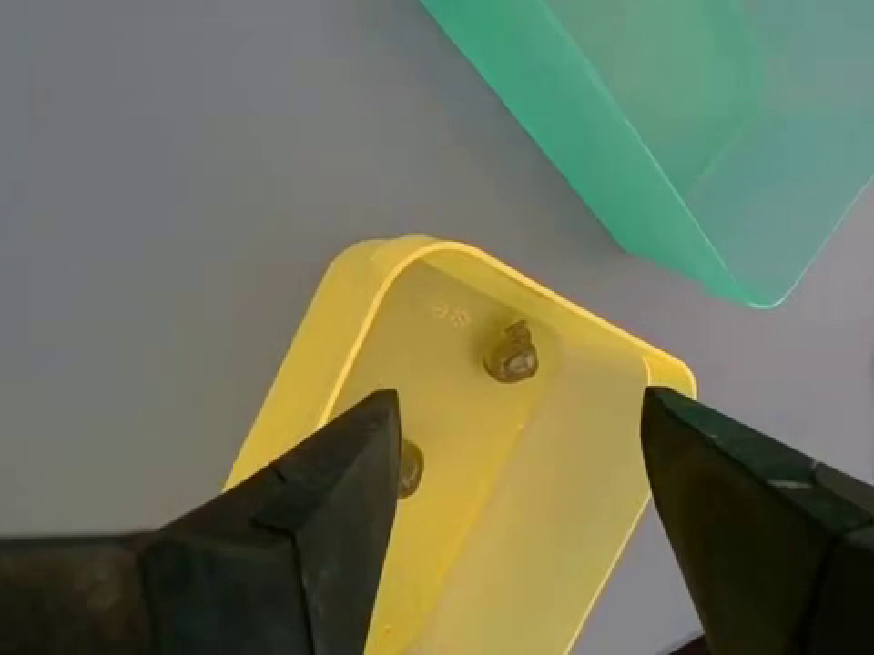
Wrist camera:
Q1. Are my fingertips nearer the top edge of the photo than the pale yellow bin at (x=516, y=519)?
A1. Yes.

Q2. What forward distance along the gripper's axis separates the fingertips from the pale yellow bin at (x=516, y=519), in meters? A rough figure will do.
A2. 0.11 m more.

